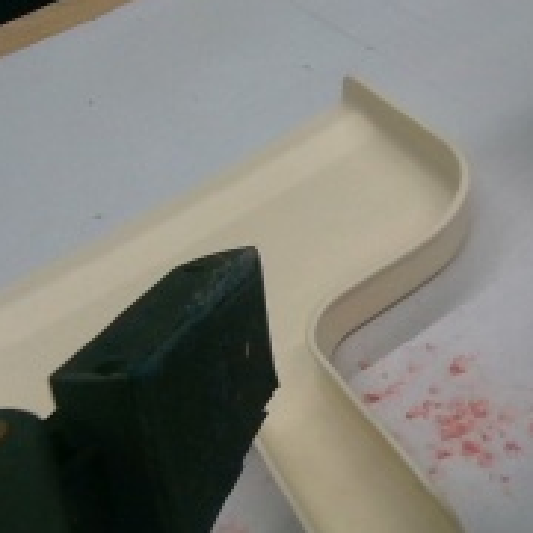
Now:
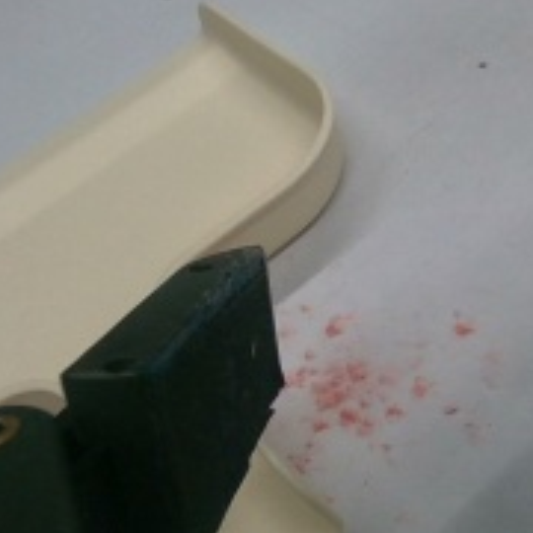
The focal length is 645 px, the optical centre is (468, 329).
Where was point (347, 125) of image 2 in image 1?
[474, 190]
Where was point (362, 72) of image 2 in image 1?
[484, 144]
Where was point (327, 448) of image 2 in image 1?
[449, 474]
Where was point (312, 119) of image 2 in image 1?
[446, 183]
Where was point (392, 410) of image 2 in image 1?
[511, 445]
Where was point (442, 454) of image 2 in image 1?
out of view
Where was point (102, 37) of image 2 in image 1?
[251, 98]
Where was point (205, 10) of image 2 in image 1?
[350, 81]
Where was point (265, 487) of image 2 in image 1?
[394, 503]
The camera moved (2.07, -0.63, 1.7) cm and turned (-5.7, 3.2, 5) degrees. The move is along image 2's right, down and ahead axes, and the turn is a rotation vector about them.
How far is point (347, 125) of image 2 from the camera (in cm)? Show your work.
Same point in image 1: (474, 190)
Lens distortion: small
Without the rotation = (474, 190) rotated by (5.7, -3.2, -5) degrees = (422, 123)
Shift in x = 422 - 347 = 75 px
Pixels from centre = 422 - 468 = -46 px
Depth = (focal length * move right - pixels from centre * move ahead) / shift = (645 * 2.07 - (-46) * 1.7) / 75 = (1335.15 - (-78.2)) / 75 = 1413.35 / 75 = 18.8 cm
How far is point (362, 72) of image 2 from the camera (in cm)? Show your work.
Same point in image 1: (484, 144)
Lens distortion: small
Without the rotation = (484, 144) rotated by (5.7, -3.2, -5) degrees = (428, 73)
Shift in x = 428 - 362 = 66 px
Pixels from centre = 428 - 468 = -40 px
Depth = (focal length * move right - pixels from centre * move ahead) / shift = (645 * 2.07 - (-40) * 1.7) / 66 = (1335.15 - (-68)) / 66 = 1403.15 / 66 = 21.3 cm
